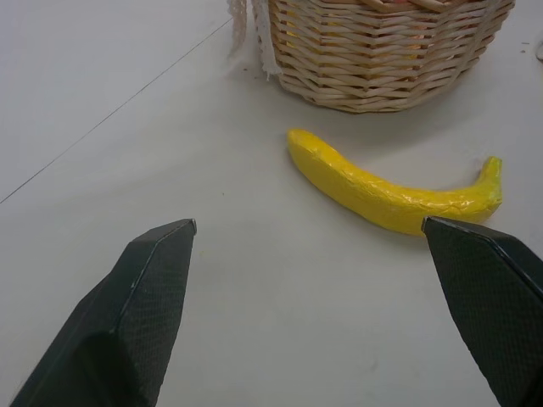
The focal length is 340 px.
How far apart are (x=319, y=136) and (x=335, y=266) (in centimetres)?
11.0

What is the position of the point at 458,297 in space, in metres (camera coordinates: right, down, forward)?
(0.047, 0.023, 0.082)

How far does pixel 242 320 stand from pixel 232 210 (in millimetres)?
78

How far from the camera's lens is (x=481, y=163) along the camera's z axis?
0.242 meters

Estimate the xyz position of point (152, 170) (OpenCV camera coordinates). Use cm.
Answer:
(-9.3, -2.7, 26.3)

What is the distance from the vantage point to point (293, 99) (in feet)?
0.961

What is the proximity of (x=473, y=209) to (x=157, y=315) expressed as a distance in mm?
188

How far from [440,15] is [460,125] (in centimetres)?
9.1

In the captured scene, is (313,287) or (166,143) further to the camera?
(166,143)

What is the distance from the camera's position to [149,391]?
65 millimetres

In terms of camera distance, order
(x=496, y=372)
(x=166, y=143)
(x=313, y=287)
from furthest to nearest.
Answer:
(x=166, y=143)
(x=313, y=287)
(x=496, y=372)

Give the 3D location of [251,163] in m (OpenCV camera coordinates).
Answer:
(-0.015, -0.032, 0.258)

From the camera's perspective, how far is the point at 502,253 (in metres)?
0.068

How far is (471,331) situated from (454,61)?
8.97 inches

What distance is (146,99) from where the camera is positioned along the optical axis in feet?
1.021

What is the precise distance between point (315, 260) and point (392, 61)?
0.149m

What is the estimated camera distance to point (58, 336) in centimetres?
5.7

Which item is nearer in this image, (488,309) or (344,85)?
(488,309)

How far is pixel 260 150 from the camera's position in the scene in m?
0.264

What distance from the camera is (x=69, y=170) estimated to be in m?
0.270

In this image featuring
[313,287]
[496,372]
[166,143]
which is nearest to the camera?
[496,372]

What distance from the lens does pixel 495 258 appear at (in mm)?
69

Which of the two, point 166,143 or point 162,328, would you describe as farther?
point 166,143
